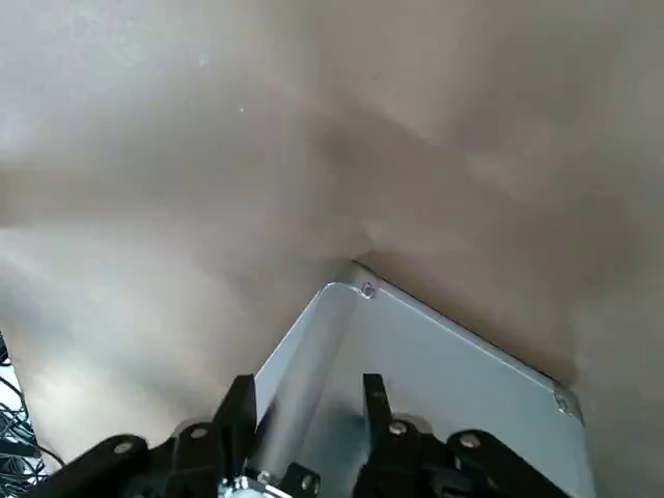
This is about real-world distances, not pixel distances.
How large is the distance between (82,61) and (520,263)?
0.234 metres

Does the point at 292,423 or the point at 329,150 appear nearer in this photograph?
the point at 292,423

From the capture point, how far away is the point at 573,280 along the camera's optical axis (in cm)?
18.7

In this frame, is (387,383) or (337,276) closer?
(387,383)

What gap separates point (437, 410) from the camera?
17.1cm

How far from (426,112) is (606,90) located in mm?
61

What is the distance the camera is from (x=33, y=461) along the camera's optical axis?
791mm

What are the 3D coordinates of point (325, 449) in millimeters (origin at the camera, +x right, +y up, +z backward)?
(-3, -69, -139)

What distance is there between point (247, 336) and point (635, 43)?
10.57 inches

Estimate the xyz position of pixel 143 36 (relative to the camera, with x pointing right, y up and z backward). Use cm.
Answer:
(-8.4, 9.5, -17.7)

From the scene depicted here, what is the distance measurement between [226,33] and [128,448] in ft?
0.507

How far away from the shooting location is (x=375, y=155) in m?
0.179

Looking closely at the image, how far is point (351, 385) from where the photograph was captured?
159mm

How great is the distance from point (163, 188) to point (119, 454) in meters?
0.166

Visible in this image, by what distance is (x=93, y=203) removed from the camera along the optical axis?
26.0 centimetres

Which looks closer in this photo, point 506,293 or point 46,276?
point 506,293

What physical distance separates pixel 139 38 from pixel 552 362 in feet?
0.870

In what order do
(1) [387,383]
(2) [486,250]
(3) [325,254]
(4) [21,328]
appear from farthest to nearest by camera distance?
(4) [21,328]
(3) [325,254]
(2) [486,250]
(1) [387,383]

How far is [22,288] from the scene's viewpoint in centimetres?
36.8

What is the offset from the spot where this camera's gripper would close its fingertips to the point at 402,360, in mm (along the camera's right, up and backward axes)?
(39, 5, -24)

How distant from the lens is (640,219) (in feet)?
0.525

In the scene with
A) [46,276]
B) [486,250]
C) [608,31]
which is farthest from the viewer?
[46,276]

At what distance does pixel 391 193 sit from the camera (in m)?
0.188

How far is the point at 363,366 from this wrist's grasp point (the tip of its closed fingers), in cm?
2.5

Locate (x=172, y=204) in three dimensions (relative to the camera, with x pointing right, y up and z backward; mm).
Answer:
(-95, 27, -238)

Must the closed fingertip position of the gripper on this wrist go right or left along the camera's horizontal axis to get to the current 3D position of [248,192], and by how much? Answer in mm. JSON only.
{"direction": "left", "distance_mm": 37}

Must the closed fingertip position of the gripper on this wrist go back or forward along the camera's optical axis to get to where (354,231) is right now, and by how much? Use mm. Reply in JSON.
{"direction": "forward", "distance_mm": 53}
